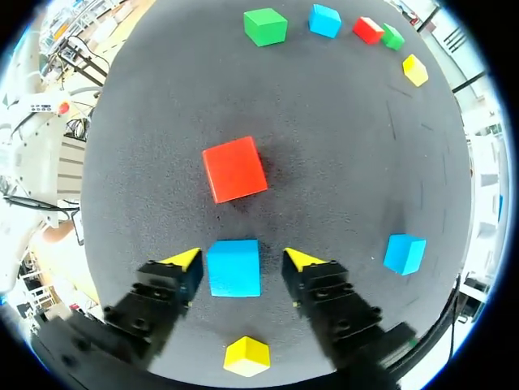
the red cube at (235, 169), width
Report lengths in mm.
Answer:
29
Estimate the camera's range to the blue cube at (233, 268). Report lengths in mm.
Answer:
84
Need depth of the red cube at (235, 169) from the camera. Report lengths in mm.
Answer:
86
